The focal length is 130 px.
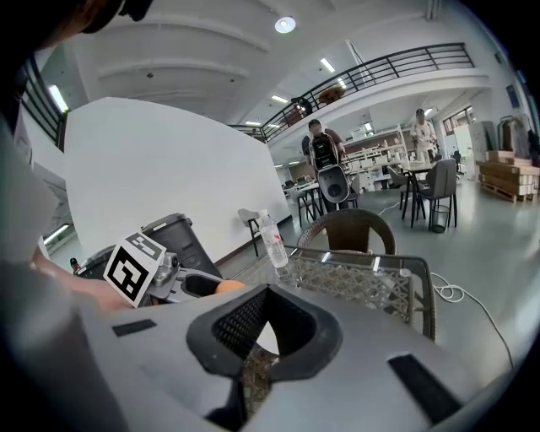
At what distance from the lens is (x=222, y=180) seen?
2.01 m

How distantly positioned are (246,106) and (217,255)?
5.83 m

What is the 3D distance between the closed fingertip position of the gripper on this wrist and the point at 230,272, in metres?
1.82

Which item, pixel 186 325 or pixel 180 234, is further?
pixel 180 234

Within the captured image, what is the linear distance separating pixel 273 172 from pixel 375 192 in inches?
109.78

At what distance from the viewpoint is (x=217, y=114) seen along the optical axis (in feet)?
14.16

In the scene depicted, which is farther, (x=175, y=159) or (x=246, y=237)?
(x=246, y=237)

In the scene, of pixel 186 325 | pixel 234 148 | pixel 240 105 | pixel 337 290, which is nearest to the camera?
pixel 186 325

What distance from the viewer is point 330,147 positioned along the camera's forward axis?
1283 mm

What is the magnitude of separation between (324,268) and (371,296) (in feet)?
0.58

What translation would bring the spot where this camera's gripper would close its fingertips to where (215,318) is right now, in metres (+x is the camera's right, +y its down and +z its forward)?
(-0.021, -0.003, -0.054)

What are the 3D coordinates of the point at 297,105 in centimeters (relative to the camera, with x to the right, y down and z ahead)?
(90.3, -382.6, 338.0)

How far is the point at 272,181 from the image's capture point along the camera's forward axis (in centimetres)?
283.8

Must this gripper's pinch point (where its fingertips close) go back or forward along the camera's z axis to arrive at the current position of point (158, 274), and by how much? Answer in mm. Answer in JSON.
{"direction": "forward", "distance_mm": 28}

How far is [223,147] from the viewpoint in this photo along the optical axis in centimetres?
202.6

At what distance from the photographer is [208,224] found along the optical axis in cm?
185.5

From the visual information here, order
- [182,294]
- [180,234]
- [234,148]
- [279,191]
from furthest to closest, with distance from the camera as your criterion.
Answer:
1. [279,191]
2. [234,148]
3. [180,234]
4. [182,294]

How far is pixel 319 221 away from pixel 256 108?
618.4cm

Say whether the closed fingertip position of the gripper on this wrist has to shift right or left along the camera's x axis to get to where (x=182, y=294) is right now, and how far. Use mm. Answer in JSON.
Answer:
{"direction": "left", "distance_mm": 113}

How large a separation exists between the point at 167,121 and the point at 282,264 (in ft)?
8.30

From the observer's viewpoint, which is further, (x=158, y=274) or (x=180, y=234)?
(x=180, y=234)

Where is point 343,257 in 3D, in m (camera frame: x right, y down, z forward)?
(0.252, 0.129, 0.394)

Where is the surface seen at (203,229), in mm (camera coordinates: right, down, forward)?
(-1007, 135, 1801)

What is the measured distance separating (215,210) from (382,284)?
2.08 m

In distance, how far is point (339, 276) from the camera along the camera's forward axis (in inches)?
13.30

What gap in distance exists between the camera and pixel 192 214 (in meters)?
1.69

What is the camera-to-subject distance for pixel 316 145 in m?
1.33
